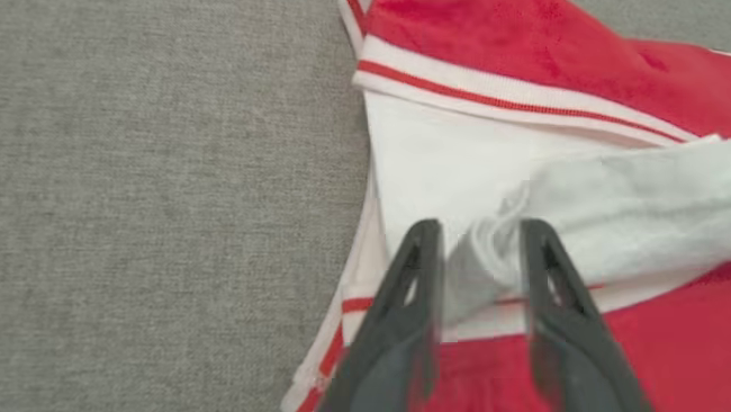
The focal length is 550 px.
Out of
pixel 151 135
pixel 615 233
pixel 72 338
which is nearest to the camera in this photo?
pixel 615 233

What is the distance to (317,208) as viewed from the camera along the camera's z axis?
17.4 centimetres

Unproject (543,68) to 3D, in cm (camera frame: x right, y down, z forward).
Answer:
(5.7, -4.5, 17.2)

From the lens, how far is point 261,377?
0.158 meters

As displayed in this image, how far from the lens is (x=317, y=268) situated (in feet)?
0.549

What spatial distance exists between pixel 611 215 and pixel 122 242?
0.132 meters

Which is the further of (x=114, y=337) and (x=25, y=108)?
(x=25, y=108)

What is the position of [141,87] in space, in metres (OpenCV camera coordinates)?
(-0.069, -0.038, 0.190)

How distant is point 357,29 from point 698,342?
0.152 meters

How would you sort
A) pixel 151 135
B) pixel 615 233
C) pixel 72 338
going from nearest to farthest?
pixel 615 233 → pixel 72 338 → pixel 151 135

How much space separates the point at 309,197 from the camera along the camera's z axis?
0.176 meters

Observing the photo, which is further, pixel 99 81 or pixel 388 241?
pixel 99 81

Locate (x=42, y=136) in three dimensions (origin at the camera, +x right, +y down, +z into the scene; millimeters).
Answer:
(-92, -21, 181)

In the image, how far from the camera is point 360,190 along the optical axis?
177mm

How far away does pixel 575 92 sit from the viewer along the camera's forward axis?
17.1cm

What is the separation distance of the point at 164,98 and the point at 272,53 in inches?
1.46

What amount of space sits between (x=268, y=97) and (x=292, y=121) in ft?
0.040

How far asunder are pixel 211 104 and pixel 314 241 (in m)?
0.057

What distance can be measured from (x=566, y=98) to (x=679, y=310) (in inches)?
2.89

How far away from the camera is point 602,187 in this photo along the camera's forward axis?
140 millimetres

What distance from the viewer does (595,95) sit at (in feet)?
0.562

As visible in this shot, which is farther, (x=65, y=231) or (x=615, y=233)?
(x=65, y=231)

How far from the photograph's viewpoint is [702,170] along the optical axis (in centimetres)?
13.7
